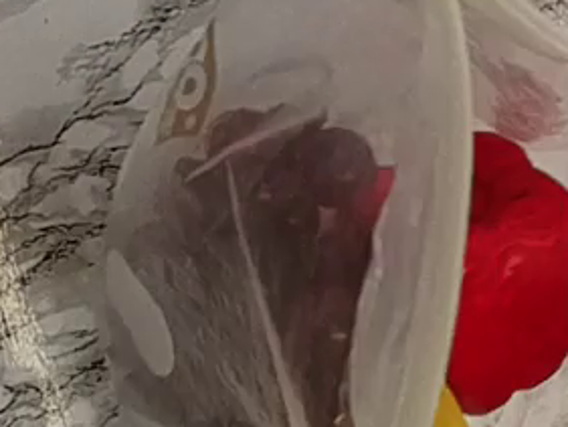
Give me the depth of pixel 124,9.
12.3 inches
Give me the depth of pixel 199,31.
12.8 inches
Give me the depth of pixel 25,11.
11.5 inches
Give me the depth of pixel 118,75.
11.9 inches
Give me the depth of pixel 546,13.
16.9 inches
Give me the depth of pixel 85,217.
11.1 inches
